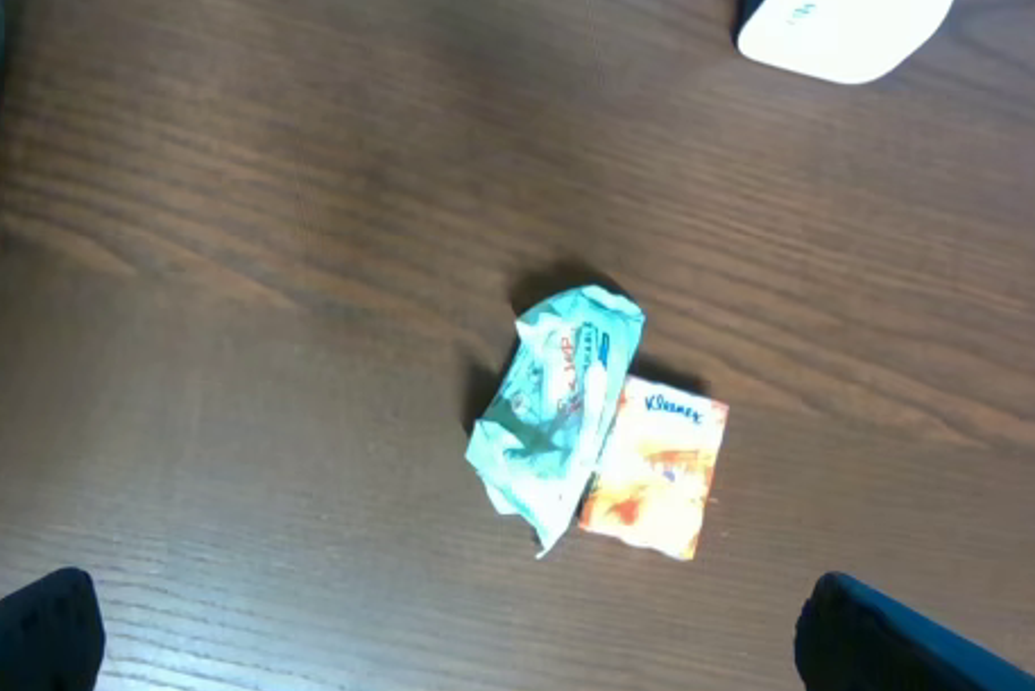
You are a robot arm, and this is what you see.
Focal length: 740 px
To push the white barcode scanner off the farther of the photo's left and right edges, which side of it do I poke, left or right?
right
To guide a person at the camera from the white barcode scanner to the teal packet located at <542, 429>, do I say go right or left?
left
